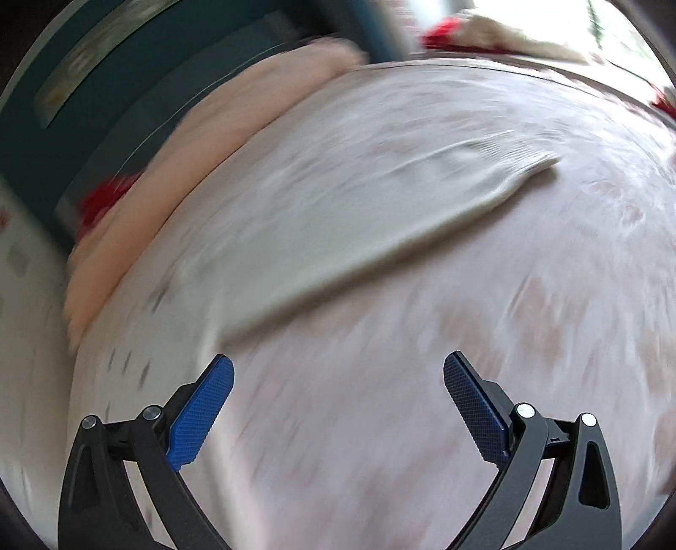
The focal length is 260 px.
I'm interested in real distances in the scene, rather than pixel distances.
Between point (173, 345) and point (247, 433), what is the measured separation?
0.195 meters

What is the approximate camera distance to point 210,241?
1.344 feet

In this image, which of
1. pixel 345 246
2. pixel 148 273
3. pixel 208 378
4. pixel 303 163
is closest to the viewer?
pixel 208 378

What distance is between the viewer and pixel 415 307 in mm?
182

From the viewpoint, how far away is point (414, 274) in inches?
7.78

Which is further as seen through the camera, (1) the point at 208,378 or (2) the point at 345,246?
(2) the point at 345,246

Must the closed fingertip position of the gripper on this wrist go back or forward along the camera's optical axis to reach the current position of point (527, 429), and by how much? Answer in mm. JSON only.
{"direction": "back", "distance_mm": 77}

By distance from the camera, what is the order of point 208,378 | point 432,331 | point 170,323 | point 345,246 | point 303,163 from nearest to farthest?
point 208,378
point 432,331
point 345,246
point 170,323
point 303,163

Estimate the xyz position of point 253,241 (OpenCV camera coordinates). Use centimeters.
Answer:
(-11.8, -5.9, 33.5)

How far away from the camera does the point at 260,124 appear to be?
33.36 inches

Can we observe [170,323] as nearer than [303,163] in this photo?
Yes

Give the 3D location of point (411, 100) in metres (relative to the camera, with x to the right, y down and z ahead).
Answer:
(0.141, -0.368, 0.412)

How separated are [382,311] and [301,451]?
119 millimetres

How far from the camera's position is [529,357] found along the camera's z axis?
0.412 feet

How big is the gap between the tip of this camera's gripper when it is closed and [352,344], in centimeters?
6.0

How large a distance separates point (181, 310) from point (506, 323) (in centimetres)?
38.8

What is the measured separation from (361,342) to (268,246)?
0.185m

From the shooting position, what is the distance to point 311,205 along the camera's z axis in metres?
0.321

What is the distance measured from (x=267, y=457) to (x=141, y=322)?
1.302 feet

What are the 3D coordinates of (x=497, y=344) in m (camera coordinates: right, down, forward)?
(0.099, 0.037, 0.141)

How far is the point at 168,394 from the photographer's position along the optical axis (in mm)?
245

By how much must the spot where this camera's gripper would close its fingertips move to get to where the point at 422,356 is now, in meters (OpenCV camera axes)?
(0.052, 0.010, 0.031)

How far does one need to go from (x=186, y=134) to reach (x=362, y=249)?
3.616ft

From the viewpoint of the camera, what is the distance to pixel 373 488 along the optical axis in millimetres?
123

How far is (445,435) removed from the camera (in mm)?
125

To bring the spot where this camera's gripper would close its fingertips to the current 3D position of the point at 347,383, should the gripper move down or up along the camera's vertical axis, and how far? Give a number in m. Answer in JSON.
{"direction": "down", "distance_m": 0.032}

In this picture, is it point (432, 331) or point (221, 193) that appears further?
point (221, 193)
